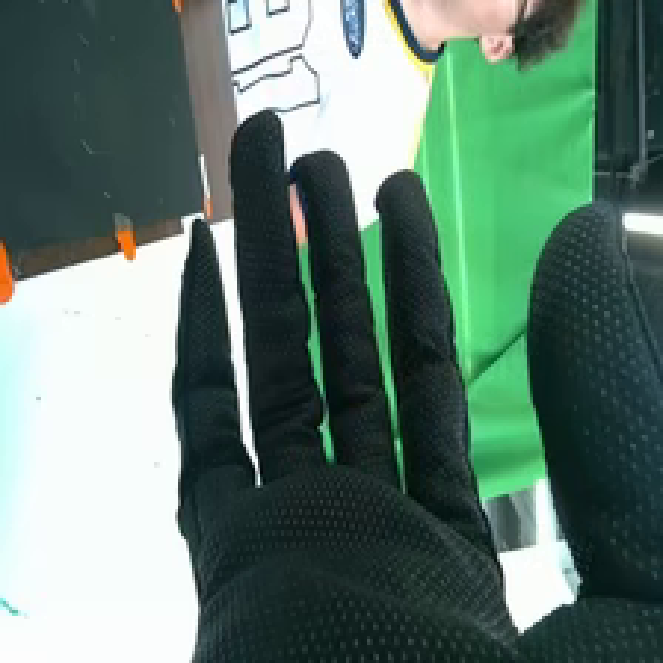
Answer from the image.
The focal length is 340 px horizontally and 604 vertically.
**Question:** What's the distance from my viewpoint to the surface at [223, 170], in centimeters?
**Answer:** 39.9 centimeters

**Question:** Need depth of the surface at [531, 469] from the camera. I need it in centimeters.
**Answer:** 154.8 centimeters

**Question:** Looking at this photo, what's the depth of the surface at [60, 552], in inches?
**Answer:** 6.3 inches

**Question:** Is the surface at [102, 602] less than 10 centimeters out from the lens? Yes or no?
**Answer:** no

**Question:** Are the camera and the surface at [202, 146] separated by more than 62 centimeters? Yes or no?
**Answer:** no

